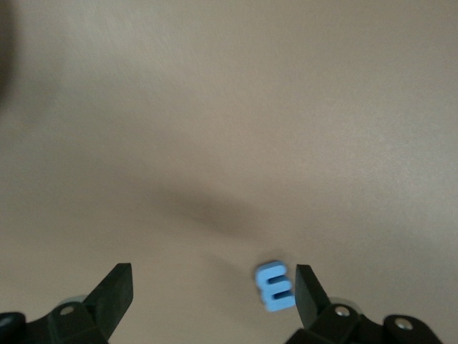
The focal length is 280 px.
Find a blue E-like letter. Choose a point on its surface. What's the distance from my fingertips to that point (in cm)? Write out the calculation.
Where the fingertips would meet: at (213, 280), depth ≈ 16.4 cm
Blue E-like letter: at (275, 288), depth ≈ 21.3 cm
Ahead = object depth - fingertip depth = 21.3 - 16.4 = 4.9 cm
Right of the fingertips ≈ 4.4 cm
Down from the fingertips ≈ 2.5 cm
Distance = √(ahead² + right² + down²) = √(4.9² + 4.4² + 2.5²) = 7.0 cm
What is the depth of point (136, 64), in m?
0.198
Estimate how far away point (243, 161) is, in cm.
20.6
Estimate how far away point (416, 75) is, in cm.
18.9
